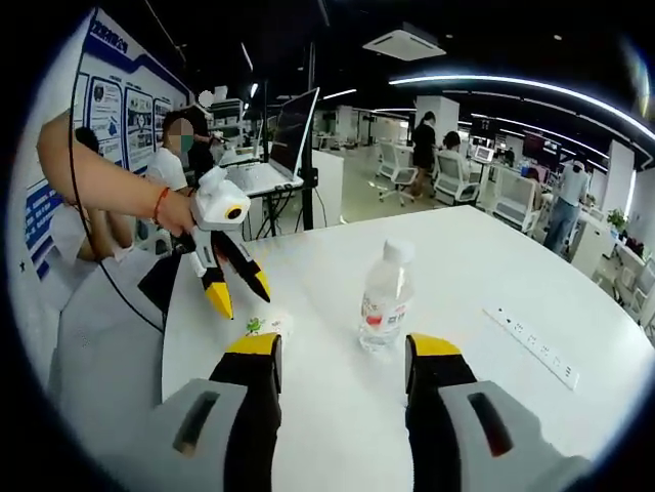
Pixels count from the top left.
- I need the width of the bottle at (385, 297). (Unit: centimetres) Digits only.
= 5.7
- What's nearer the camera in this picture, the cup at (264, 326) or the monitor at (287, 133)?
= cup
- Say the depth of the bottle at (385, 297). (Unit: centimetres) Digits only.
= 22.5
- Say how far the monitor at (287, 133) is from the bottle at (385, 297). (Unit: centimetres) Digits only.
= 57.1
